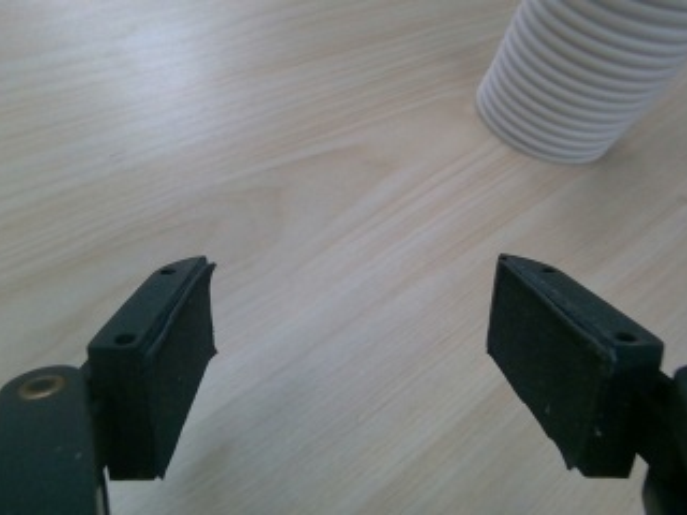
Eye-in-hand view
Question: Looking from the camera, how much further away is the surface at [653, 310] than the surface at [89, 262]?
Answer: My estimate is 4.1 cm.

Question: How far into the scene is the surface at [123, 344], counting from the camera?
Answer: 6.5 cm or so.

Question: Taking the surface at [342, 473] as the reference, how far behind it is the surface at [269, 202] in depth?
Answer: by 5.1 cm

Question: I want to know how far the surface at [134, 355] is from the camera.
Answer: 6.5 cm or so.

Question: Distance from the surface at [134, 355] to the surface at [342, 473]?
Answer: Best guess: 8.8 cm.

